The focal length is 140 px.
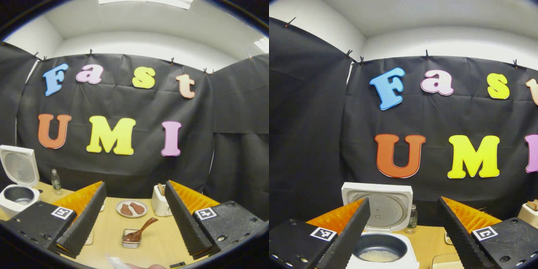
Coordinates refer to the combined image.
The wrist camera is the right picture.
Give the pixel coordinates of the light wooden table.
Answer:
(431, 244)

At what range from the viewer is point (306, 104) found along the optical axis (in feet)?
2.18

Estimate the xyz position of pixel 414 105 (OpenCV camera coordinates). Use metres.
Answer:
(0.072, -0.210, 0.894)

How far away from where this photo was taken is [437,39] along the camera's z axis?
113.5 cm

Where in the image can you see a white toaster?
[533, 213]

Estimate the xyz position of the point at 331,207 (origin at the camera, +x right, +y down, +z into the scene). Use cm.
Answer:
(-47.2, 53.6, 71.6)

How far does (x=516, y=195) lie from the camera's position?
63.1 centimetres

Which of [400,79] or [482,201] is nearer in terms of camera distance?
[482,201]

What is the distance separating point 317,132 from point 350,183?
0.53 meters

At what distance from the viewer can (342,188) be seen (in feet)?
1.19

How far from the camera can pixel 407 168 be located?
32.39 inches

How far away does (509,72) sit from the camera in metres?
0.76

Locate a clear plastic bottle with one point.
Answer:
(413,218)

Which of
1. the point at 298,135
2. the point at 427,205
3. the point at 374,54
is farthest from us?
the point at 374,54

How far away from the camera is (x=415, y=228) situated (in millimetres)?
600

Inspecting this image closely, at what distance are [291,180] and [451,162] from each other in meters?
0.91

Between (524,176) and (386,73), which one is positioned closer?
(524,176)

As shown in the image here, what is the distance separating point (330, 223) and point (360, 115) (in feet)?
3.00

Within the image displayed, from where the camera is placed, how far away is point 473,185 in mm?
717

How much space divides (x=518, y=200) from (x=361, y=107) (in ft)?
4.38
